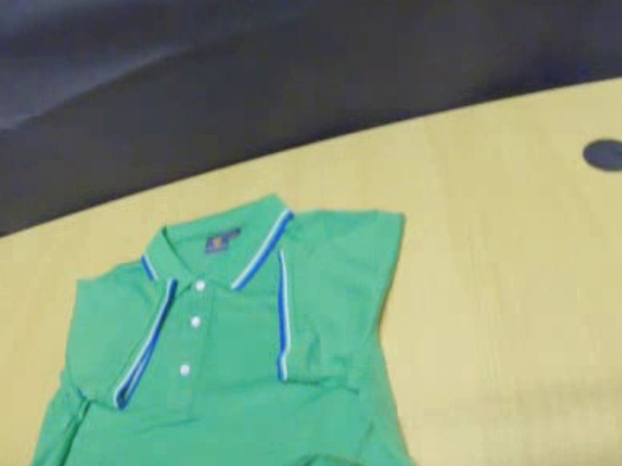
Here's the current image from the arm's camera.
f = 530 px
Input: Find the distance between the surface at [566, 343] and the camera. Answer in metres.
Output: 0.325
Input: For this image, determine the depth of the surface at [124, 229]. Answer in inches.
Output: 25.3
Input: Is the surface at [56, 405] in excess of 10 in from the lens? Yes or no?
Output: yes
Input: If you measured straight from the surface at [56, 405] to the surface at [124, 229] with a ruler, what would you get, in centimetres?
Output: 29.6
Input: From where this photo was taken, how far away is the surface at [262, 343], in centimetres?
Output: 42.3
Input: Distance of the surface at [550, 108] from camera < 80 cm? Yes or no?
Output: yes
